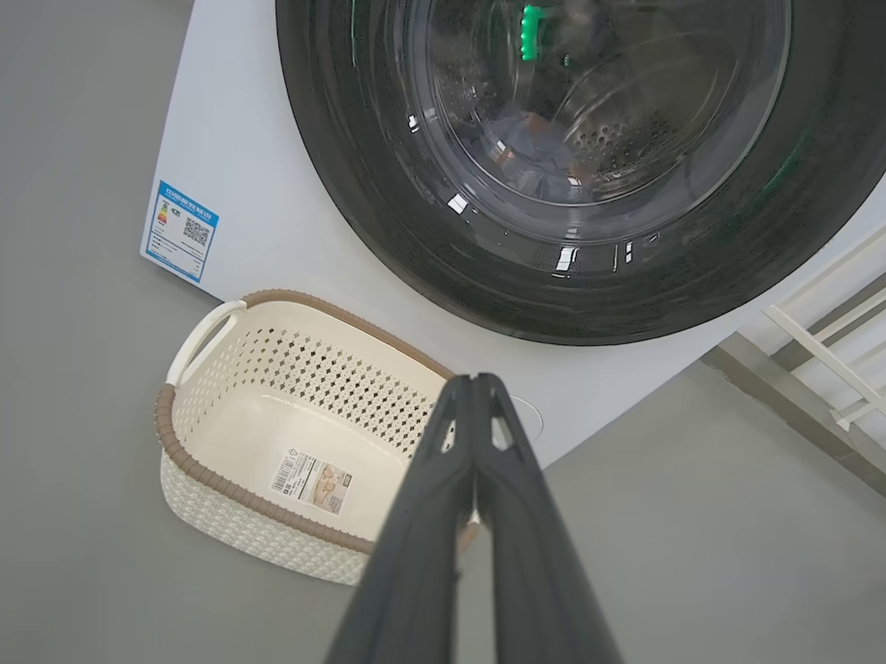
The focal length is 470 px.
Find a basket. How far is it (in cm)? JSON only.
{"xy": [297, 400], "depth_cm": 52.8}
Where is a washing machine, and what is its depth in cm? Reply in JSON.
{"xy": [547, 158], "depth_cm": 42.3}
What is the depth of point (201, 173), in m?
0.433
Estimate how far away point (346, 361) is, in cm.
51.4
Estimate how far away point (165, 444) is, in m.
0.311
